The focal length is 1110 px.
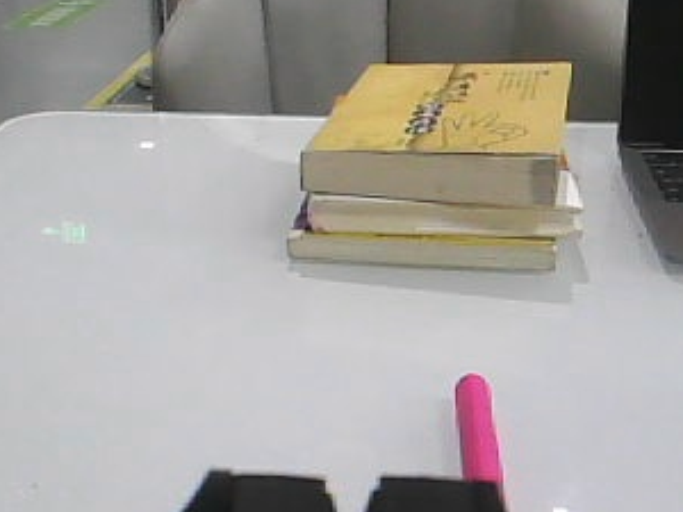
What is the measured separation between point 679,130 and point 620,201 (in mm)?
112

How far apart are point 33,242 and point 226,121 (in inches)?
10.53

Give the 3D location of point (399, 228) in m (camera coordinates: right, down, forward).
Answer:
(0.033, -0.015, 0.637)

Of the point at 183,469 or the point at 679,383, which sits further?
the point at 679,383

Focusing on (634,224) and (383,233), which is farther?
(634,224)

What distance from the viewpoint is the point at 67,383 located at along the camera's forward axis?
0.52 meters

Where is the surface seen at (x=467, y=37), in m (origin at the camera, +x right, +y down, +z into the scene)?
(0.131, -0.225, 1.165)

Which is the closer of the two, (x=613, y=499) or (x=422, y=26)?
(x=613, y=499)

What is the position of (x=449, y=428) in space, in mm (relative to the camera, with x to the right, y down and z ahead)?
(47, 75, 477)

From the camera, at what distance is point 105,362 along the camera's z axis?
53.4cm

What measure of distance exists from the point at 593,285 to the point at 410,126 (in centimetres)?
14.7

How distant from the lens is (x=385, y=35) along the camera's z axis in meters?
1.19

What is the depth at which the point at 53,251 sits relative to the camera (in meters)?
0.66

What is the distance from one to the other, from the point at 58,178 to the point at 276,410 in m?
0.35

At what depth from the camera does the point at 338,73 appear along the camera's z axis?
3.855ft

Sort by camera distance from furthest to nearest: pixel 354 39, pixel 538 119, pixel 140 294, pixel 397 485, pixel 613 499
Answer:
pixel 354 39
pixel 538 119
pixel 140 294
pixel 613 499
pixel 397 485

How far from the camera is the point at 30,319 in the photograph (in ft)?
1.90

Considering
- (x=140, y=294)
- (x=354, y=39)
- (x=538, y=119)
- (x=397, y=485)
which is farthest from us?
(x=354, y=39)

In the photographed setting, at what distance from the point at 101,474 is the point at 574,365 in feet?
0.74

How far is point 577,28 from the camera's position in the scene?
1085 millimetres

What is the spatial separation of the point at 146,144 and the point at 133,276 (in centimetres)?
24.2

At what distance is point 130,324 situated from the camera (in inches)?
22.54

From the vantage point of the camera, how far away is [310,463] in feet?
1.49
